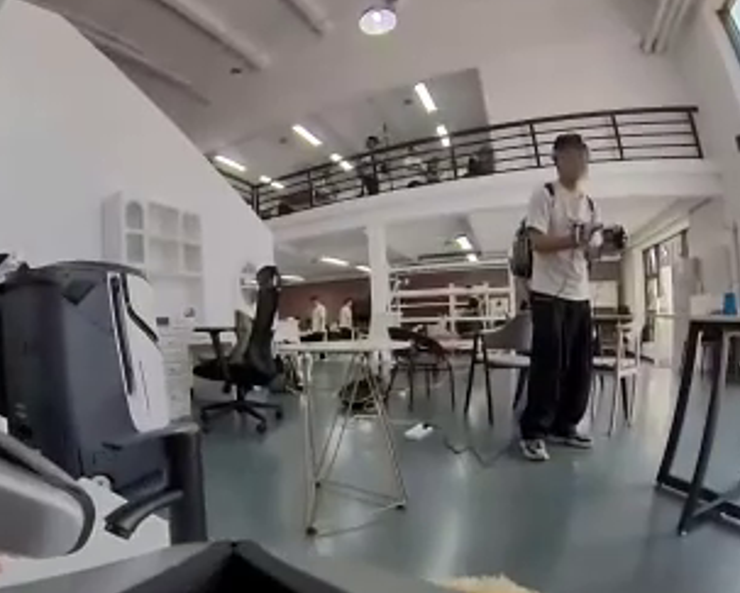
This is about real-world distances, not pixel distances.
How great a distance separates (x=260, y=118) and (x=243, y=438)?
6865 mm

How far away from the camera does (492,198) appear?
577.5 cm

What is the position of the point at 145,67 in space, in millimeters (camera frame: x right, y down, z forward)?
(-3804, -4549, 5620)

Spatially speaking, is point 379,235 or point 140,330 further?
point 379,235

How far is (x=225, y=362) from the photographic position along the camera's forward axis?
228.7cm

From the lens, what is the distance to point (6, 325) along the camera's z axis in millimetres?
1095

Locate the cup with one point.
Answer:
[499,591]

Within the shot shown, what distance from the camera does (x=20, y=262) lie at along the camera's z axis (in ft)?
3.70

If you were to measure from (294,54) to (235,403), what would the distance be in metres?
6.89

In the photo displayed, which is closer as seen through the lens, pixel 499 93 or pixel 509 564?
pixel 509 564

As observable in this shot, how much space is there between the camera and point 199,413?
2.62 m

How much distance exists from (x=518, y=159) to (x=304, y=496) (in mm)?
5780

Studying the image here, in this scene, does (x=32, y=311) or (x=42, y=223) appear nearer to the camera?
(x=32, y=311)

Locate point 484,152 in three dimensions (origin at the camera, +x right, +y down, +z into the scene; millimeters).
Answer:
(1829, -2202, 5898)

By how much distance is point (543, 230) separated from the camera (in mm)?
2077

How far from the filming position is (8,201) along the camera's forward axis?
5.529 ft

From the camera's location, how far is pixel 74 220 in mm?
2225

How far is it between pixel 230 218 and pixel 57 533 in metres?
4.38
